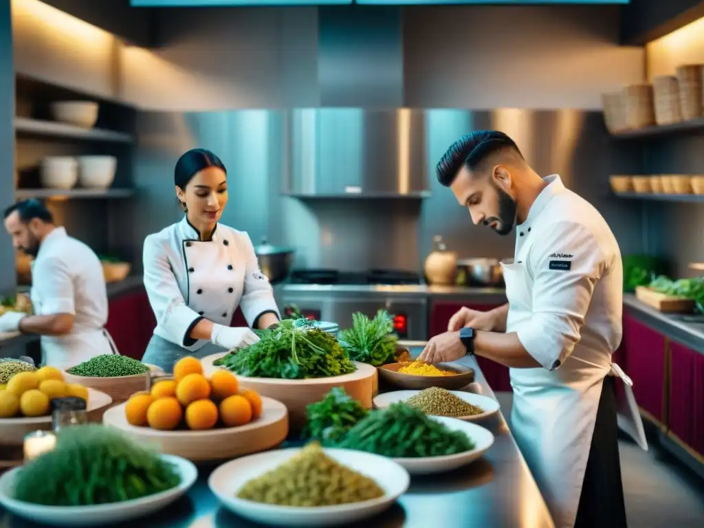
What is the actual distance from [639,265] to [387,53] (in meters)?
2.33

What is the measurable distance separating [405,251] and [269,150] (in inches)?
51.1

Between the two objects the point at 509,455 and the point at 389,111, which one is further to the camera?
the point at 389,111

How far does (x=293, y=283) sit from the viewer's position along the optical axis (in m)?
6.18

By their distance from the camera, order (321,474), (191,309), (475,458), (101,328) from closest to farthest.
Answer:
(321,474), (475,458), (191,309), (101,328)

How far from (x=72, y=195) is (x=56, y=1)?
116 centimetres

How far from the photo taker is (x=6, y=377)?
225 centimetres

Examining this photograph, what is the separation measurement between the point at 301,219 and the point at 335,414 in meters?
4.89

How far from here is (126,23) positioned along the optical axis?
652 cm

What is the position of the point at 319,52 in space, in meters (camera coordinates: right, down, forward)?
(-0.23, -1.51, 6.41)

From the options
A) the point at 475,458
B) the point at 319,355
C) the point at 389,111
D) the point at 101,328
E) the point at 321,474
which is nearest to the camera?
the point at 321,474

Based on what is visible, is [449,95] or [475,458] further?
[449,95]

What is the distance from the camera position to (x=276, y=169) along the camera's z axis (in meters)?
6.61

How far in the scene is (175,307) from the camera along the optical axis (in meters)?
3.10

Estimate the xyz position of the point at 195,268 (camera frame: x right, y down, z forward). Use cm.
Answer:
(-55, 2, 318)

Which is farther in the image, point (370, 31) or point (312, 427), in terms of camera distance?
point (370, 31)

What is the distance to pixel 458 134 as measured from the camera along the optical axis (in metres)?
6.26

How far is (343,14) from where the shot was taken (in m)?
6.35

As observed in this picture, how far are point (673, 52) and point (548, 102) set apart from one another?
1.05m

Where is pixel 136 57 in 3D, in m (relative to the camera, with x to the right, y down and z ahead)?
(-1.69, -1.62, 7.06)

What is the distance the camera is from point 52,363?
429 cm

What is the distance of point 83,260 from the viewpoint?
4254mm

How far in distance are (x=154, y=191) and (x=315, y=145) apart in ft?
4.19
